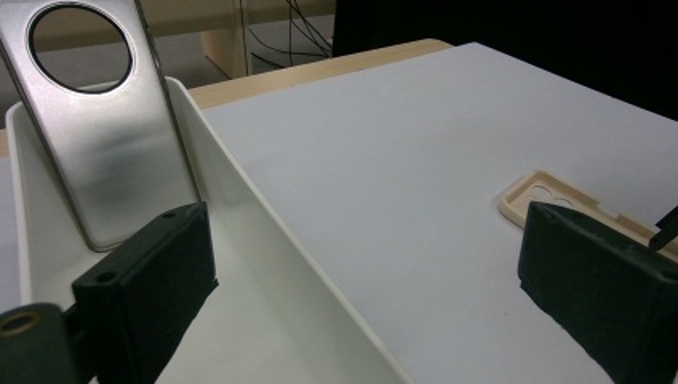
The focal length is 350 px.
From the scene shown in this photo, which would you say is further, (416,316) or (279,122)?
(279,122)

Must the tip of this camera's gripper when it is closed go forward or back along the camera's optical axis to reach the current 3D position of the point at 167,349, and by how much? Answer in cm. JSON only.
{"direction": "back", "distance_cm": 4.1}

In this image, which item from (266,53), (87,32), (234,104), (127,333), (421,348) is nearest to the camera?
(127,333)

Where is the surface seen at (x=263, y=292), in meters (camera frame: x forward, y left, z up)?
(0.225, 0.049, -0.065)

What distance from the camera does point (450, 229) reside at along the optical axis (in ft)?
0.953

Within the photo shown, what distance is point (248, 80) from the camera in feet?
1.663

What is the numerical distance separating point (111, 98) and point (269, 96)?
224mm

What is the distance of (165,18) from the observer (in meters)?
1.434

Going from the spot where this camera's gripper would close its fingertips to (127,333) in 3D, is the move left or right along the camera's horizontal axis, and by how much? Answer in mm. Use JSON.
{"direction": "left", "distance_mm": 47}

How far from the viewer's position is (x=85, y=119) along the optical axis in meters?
0.222

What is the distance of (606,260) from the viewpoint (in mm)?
67

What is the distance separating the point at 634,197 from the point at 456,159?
0.176 m

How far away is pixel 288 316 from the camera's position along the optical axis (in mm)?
196

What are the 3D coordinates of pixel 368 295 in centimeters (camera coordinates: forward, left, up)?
(23.8, -2.0, -7.0)

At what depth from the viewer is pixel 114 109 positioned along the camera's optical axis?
22.9 cm

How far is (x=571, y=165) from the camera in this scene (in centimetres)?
37.7

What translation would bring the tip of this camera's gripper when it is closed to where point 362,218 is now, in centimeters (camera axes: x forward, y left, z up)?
(17.8, -1.0, -1.4)

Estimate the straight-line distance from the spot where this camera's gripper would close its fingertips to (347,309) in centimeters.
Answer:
3.8

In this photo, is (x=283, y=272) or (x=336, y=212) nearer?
(x=283, y=272)

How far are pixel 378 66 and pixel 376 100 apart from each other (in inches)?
6.28

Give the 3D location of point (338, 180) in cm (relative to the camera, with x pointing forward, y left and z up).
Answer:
(32.6, 0.0, 1.1)

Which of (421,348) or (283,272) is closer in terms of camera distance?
(283,272)

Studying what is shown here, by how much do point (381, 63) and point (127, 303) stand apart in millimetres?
596

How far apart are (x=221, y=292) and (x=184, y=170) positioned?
3.78 inches

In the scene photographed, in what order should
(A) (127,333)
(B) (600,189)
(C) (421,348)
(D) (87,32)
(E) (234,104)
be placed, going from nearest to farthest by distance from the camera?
(A) (127,333) < (C) (421,348) < (B) (600,189) < (E) (234,104) < (D) (87,32)

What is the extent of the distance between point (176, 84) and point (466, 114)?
0.343m

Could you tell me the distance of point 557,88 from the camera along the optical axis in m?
0.519
